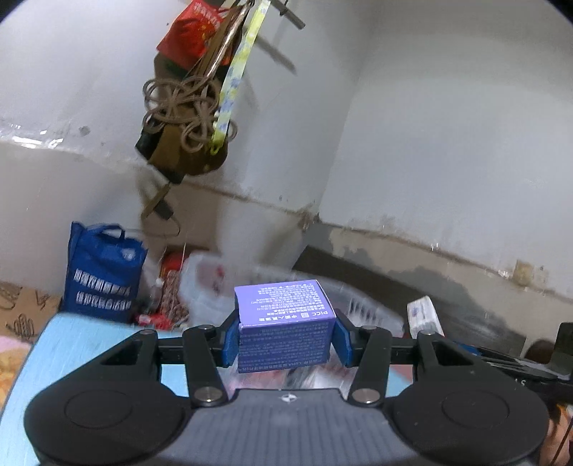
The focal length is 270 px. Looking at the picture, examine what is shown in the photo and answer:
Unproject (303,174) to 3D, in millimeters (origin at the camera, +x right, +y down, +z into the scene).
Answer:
(92, -405, 1327)

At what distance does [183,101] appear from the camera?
601 mm

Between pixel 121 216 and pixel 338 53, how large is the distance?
1.414 metres

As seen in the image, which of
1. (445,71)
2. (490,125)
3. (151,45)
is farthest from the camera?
(445,71)

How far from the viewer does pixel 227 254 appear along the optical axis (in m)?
1.150

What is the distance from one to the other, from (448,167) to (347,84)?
795 millimetres

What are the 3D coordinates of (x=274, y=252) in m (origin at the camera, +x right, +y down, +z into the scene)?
(-0.056, -0.007, 1.348)

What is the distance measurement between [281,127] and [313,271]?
2.370ft

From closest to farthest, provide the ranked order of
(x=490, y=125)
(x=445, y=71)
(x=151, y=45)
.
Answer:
(x=151, y=45)
(x=490, y=125)
(x=445, y=71)

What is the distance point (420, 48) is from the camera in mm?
1107

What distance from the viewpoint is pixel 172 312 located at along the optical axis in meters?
0.950

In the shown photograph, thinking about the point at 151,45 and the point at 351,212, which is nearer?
the point at 151,45

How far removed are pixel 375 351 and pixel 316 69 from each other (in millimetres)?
1471

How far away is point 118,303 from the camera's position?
2.298ft

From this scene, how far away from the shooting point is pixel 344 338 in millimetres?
114

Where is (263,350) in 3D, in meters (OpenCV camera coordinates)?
(-0.011, 0.050, 0.131)

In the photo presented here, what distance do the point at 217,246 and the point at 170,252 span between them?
217mm

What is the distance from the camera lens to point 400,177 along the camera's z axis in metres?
1.174

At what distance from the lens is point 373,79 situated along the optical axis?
132.0 centimetres

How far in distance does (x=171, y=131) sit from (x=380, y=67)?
1403 mm

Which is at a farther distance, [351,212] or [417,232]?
[351,212]

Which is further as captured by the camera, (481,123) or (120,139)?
(481,123)

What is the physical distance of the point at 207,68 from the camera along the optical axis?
23.97 inches
